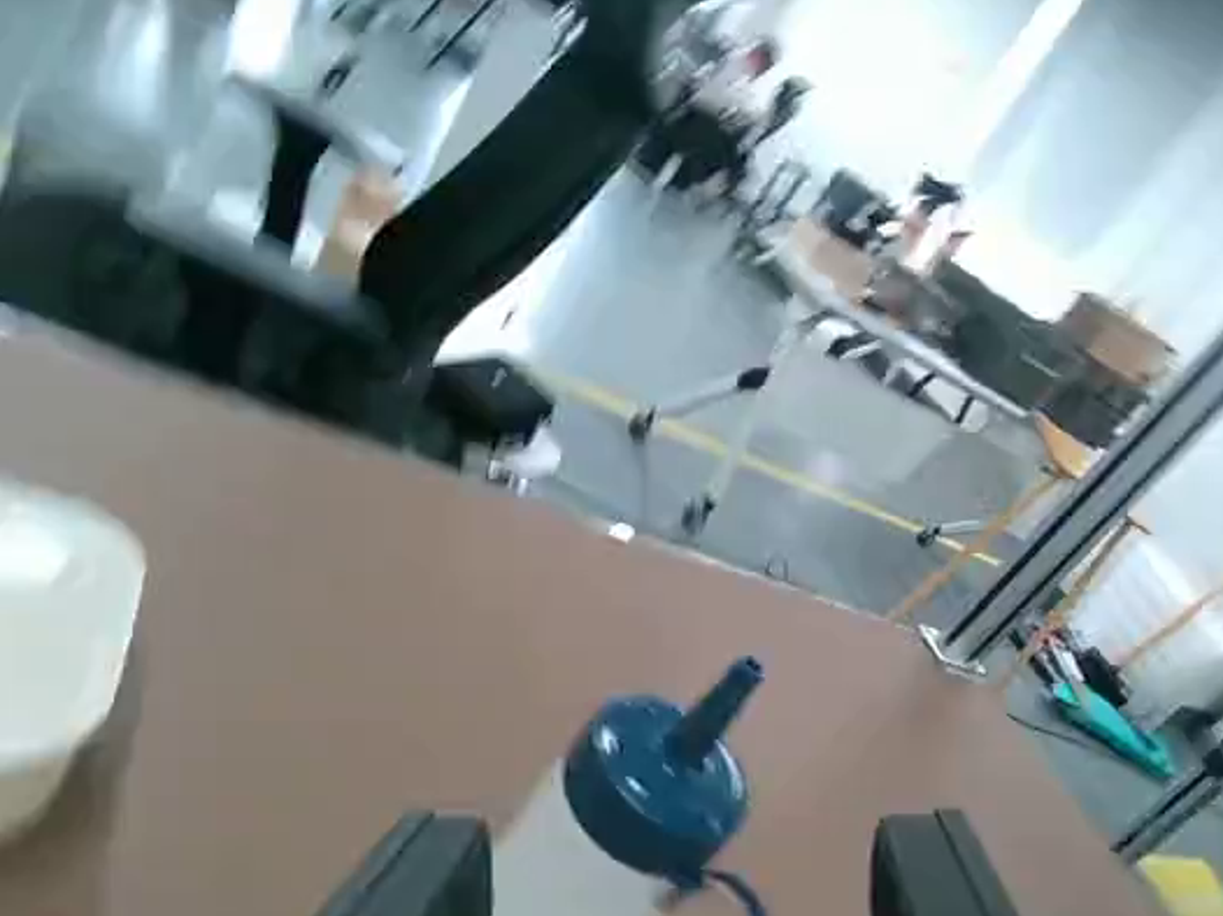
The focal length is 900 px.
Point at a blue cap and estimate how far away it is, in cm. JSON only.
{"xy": [656, 789], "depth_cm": 24.5}
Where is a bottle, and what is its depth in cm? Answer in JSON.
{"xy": [621, 826], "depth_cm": 24.0}
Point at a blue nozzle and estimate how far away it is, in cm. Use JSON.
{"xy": [694, 738], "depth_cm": 25.5}
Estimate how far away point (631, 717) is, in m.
0.27
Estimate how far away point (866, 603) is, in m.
2.85
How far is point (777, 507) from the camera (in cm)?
306.9
